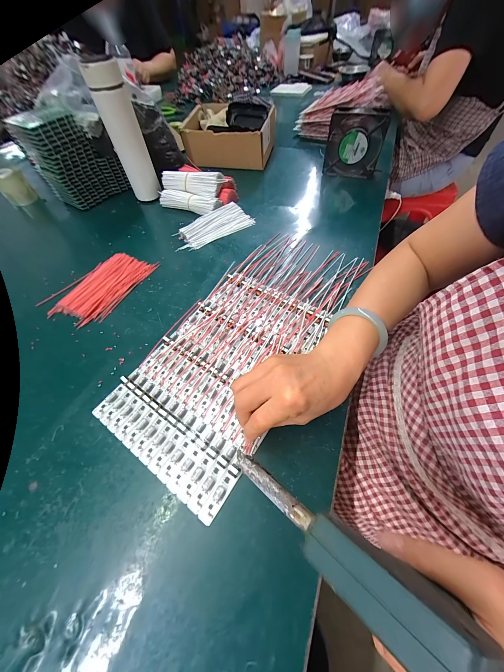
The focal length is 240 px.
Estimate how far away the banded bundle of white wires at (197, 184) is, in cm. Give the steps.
Edges: (161, 180), (224, 182)
Real size: about 14.1 cm
Size in pixels = sqrt((224 - 161)^2 + (182 - 180)^2) = 63 px
Distance from the camera = focal length * real size / size in pixels = 240 * 14.1 / 63 = 53.7 cm
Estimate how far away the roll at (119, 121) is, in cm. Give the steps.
Edges: (95, 60), (156, 199)
Real size: about 32.3 cm
Size in pixels = sqrt((156 - 95)^2 + (199 - 60)^2) = 152 px
Distance from the camera = focal length * real size / size in pixels = 240 * 32.3 / 152 = 51.0 cm
